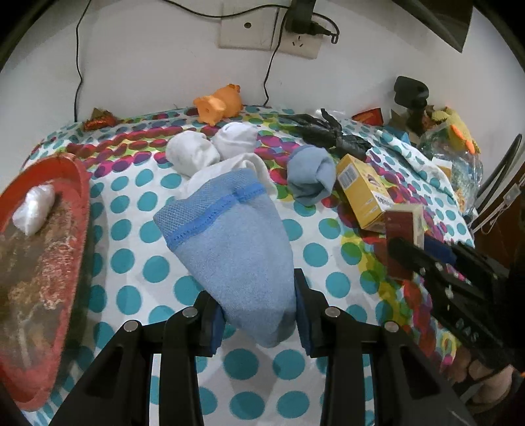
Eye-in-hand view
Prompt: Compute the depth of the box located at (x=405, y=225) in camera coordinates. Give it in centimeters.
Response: 13 centimeters

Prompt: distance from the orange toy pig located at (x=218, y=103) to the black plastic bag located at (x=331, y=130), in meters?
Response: 0.16 meters

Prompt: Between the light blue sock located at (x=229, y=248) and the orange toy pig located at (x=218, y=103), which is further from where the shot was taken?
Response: the orange toy pig

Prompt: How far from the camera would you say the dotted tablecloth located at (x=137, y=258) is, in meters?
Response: 0.15 meters

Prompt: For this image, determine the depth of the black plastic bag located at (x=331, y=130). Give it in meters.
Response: 0.25 meters

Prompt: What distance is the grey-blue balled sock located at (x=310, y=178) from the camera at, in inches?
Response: 7 inches

